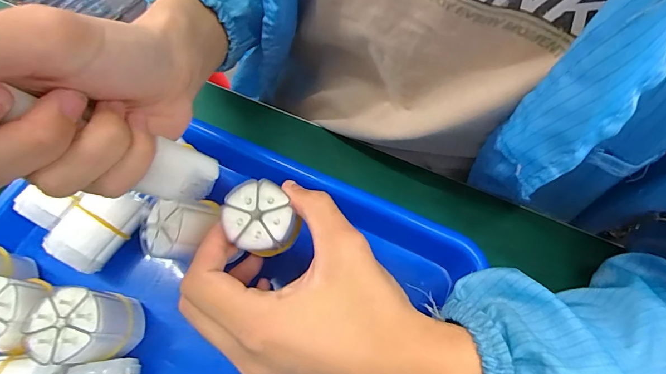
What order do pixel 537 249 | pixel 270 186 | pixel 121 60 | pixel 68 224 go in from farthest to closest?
pixel 537 249, pixel 68 224, pixel 270 186, pixel 121 60

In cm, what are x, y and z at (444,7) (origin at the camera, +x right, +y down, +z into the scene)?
(5.5, -8.9, 18.5)

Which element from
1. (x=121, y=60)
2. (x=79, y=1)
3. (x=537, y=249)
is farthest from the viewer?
(x=79, y=1)

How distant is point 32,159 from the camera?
138 mm

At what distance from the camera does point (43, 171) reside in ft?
0.471

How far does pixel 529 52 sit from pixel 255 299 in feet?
0.599

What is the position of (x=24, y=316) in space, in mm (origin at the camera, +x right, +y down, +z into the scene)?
(-166, 69, 205)

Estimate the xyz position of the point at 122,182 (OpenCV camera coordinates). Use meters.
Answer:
(-0.094, -0.002, 0.170)

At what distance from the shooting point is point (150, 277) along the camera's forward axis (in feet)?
0.979

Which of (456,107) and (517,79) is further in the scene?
(456,107)

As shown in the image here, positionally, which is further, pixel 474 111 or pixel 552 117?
pixel 474 111

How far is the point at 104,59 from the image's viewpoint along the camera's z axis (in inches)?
5.91

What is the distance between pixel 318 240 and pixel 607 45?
147mm

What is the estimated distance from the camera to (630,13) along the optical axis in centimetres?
12.3

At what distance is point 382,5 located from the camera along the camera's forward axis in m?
0.205

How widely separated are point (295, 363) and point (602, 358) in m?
0.137

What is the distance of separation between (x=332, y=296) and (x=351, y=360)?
3.0 cm

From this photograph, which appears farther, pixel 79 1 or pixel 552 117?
pixel 79 1

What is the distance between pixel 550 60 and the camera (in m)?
0.181

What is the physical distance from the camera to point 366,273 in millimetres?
191

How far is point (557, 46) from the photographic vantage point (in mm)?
176

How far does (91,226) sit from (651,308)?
32.7cm

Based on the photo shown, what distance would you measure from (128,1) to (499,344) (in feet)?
2.431
